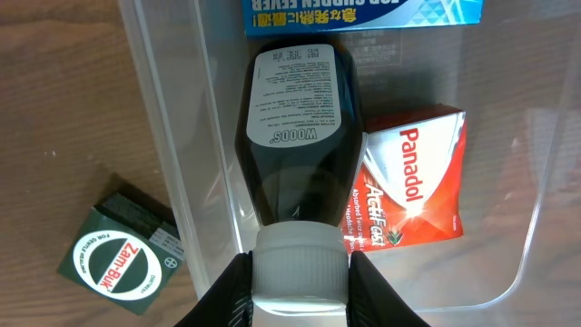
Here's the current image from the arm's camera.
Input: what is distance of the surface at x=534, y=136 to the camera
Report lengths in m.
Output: 0.172 m
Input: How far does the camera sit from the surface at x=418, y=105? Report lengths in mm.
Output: 166 mm
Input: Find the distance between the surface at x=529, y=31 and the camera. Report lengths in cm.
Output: 15.2 cm
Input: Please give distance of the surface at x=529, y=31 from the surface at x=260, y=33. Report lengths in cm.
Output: 14.0 cm
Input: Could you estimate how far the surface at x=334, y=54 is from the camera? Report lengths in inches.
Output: 4.7 in
